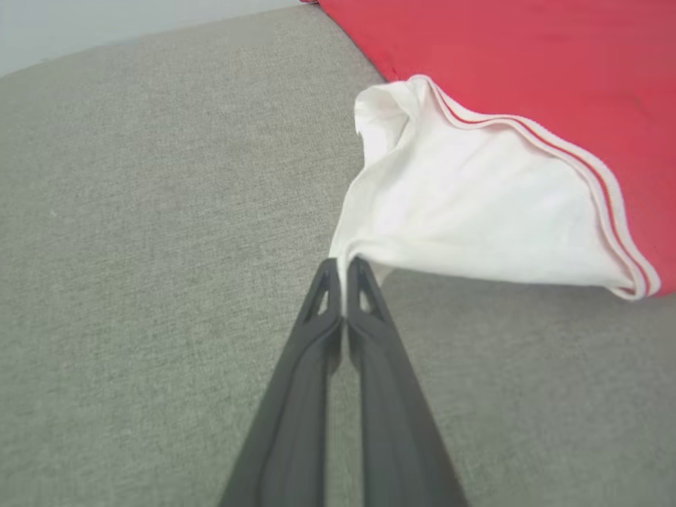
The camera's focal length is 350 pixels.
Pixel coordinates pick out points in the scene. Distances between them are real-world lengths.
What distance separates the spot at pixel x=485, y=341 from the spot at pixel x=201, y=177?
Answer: 18.1 centimeters
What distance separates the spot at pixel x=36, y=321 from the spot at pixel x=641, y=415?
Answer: 28.2 centimeters
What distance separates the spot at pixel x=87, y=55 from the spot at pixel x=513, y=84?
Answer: 39.0 centimeters
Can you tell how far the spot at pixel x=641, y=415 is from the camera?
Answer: 13.3 centimeters
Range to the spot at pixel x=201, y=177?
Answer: 21.0 centimeters
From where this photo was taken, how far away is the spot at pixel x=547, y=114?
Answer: 20.3 centimeters
